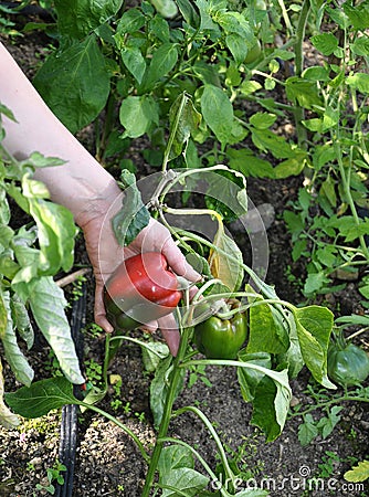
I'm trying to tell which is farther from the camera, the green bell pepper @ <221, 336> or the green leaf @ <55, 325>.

green bell pepper

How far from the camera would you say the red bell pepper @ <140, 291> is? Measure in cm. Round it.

120

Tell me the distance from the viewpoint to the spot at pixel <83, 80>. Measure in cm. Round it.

156

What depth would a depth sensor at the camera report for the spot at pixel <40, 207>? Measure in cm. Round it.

86

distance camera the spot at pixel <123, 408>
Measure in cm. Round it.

161

